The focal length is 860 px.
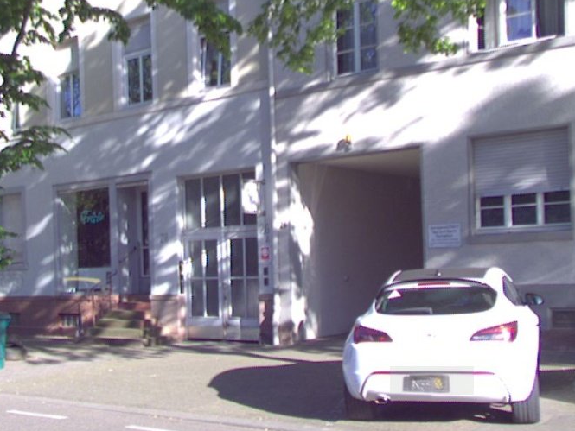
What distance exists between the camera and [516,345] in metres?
7.88

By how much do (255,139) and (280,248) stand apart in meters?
2.19

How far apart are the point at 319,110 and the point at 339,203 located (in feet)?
8.91

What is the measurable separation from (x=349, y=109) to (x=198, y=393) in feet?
22.1

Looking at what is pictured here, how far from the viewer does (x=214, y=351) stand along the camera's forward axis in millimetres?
16689

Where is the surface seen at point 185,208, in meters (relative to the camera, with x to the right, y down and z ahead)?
(-2.24, -0.15, 18.70)

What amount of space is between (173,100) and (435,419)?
1150 cm

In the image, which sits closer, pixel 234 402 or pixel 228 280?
pixel 234 402

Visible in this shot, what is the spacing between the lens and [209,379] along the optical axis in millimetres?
12578

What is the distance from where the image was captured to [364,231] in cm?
1918

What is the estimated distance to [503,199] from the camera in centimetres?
1494

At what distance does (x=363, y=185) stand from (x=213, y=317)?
442 cm

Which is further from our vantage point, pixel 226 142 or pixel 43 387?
pixel 226 142

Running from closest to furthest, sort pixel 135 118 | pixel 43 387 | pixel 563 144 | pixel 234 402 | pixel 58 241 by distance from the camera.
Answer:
pixel 234 402
pixel 43 387
pixel 563 144
pixel 135 118
pixel 58 241

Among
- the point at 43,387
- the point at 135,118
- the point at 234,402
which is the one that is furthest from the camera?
the point at 135,118

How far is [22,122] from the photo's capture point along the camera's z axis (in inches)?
844

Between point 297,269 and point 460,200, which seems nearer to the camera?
point 460,200

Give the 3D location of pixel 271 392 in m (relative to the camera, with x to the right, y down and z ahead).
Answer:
(-0.21, 2.20, 10.98)

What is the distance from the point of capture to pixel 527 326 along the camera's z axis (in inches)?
323

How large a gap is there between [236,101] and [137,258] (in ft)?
15.4

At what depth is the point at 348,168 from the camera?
18225 millimetres

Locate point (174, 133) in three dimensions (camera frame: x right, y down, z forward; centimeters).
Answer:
(-246, -171, 1848)

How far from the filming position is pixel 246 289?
20.5 meters
